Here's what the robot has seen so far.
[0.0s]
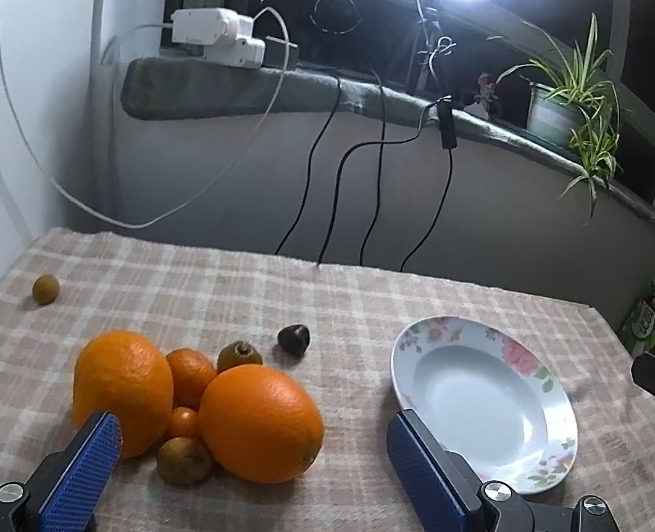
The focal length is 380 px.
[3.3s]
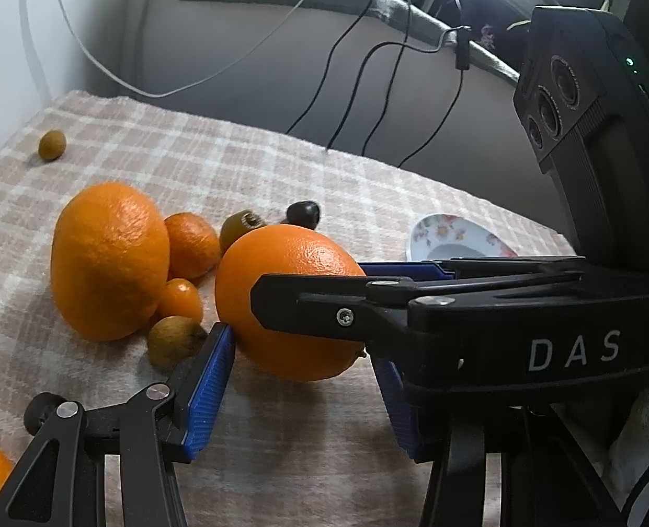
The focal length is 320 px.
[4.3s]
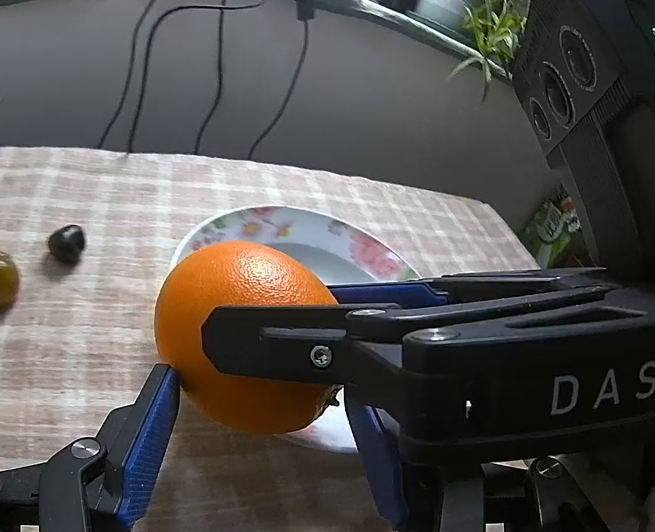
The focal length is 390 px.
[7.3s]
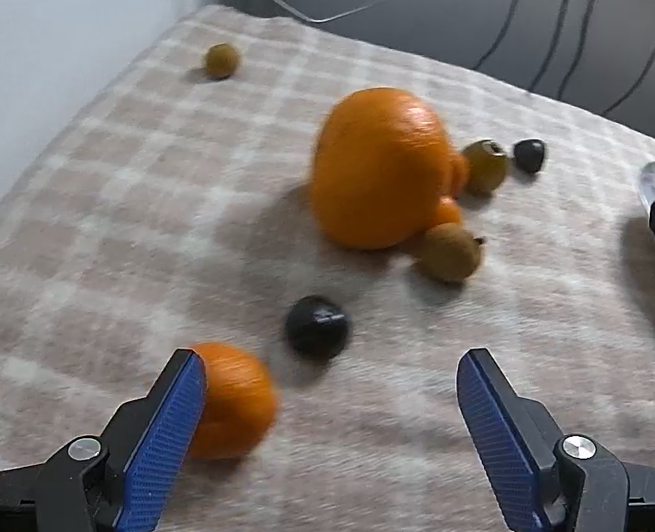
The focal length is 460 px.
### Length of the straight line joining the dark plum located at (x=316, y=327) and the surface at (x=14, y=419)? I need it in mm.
117

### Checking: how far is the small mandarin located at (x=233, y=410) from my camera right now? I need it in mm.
127

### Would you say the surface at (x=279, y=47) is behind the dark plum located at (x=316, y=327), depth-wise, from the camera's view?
yes

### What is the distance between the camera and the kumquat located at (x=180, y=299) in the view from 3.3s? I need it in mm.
148

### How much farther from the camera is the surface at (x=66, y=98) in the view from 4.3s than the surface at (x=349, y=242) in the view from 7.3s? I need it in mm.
161

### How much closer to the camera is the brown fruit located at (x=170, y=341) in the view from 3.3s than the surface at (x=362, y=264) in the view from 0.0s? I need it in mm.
472

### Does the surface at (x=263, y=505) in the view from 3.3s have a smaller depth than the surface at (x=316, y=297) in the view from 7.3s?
yes

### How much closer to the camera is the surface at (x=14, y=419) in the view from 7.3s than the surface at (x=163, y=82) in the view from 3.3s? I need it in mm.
255

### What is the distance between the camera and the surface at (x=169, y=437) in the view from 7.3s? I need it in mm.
90

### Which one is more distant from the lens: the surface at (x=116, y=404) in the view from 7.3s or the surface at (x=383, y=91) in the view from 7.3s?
surface at (x=383, y=91) in the view from 7.3s

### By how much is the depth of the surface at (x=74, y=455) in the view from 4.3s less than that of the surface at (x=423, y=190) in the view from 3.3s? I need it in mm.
300

